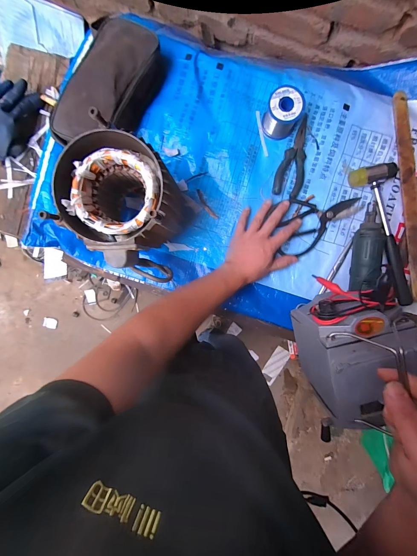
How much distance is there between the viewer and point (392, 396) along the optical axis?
250 mm

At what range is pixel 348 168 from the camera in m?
0.505

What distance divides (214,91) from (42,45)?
657mm

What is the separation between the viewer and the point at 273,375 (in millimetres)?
1374

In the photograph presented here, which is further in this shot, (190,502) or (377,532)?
(377,532)

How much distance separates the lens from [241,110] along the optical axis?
1.658ft

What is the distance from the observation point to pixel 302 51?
0.601 meters

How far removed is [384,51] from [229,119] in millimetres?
366

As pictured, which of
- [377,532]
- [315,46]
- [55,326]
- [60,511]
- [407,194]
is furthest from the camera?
[55,326]

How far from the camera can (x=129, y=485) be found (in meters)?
0.186

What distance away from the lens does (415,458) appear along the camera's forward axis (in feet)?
0.724

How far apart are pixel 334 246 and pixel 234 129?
0.301 m

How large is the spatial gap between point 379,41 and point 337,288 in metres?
0.570

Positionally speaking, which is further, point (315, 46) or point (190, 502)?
point (315, 46)

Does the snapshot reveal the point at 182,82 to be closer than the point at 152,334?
No

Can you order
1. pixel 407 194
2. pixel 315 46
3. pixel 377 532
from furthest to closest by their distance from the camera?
pixel 315 46 → pixel 407 194 → pixel 377 532

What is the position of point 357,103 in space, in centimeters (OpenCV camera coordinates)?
(28.9, -33.9, 50.3)

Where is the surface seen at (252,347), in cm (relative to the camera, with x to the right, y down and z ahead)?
(23.1, 36.8, 136.4)

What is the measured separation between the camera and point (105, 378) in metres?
0.265

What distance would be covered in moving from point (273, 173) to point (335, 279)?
0.244 metres

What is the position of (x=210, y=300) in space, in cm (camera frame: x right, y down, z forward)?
(0.4, 3.7, 41.5)

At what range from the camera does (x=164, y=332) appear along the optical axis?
1.131 feet

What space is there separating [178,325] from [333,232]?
35.9cm
